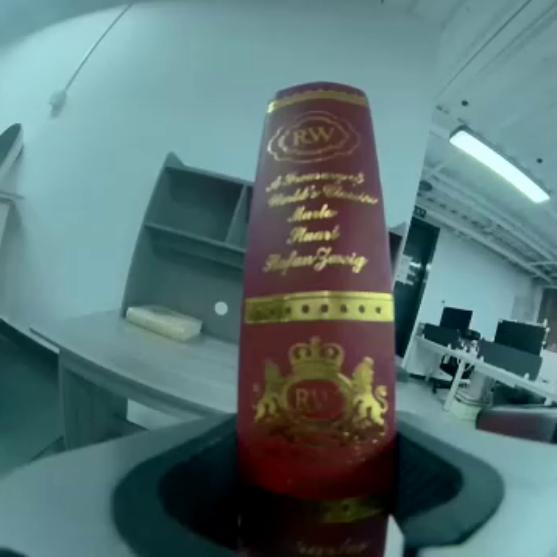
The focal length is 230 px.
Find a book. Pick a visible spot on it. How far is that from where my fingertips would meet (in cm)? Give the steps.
Where the fingertips would meet: at (330, 406), depth ≈ 11.0 cm
Book: at (315, 290), depth ≈ 7.4 cm
Forward = object depth - fingertip depth = 7.4 - 11.0 = -3.6 cm
Right of the fingertips ≈ -0.8 cm
Down from the fingertips ≈ -5.6 cm
Straight-line distance = √(forward² + right² + down²) = √((-3.6)² + (-0.8)² + (-5.6)²) = 6.7 cm
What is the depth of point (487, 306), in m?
3.741
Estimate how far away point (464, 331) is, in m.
2.849
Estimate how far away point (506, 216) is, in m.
2.681
